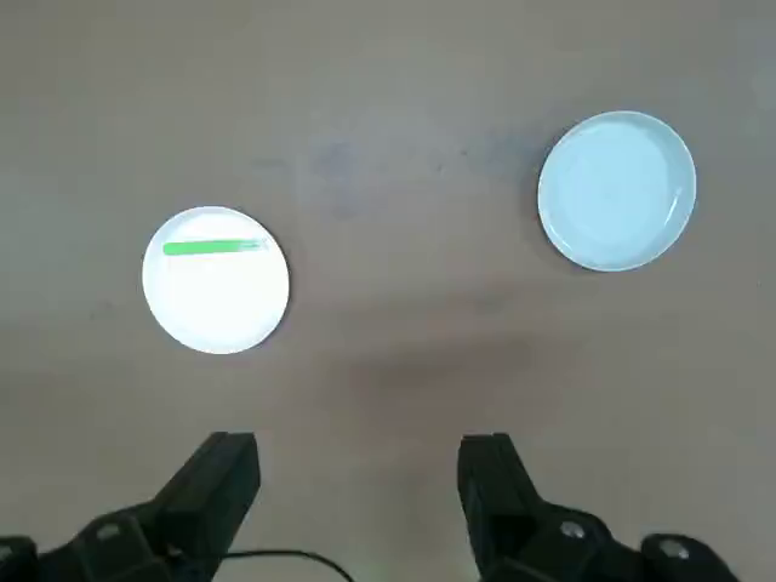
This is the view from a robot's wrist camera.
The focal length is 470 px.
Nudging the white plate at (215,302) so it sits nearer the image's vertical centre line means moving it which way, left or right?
Right
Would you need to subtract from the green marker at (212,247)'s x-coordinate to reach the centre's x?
No
